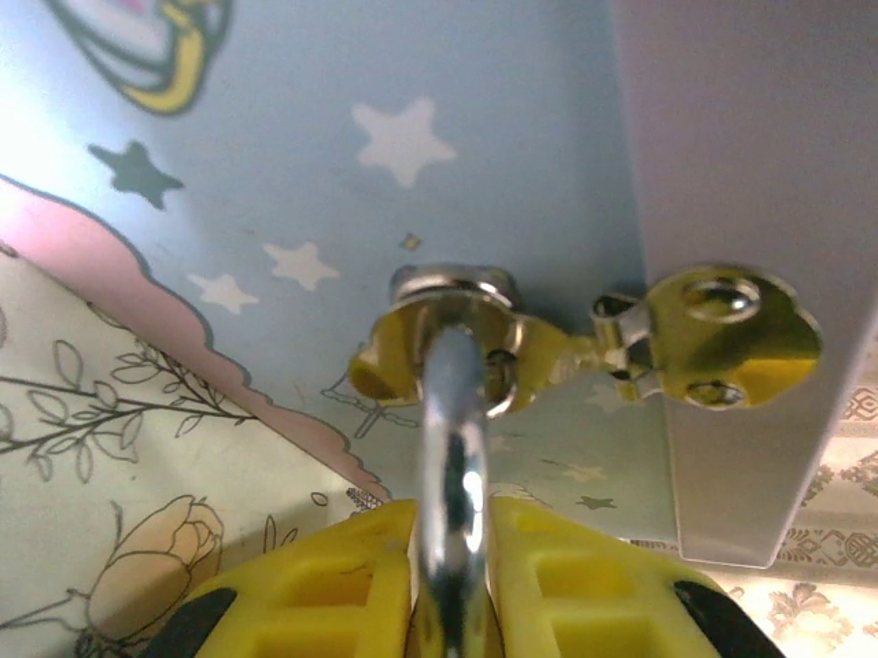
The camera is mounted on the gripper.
The sideways and vertical offset from the gripper's axis to the padlock at (452, 398) is 0 cm left and 5 cm up.
In the gripper's frame, the pastel tin at (521, 137) sits relative to its pointing line, up or down, at 7 cm up.
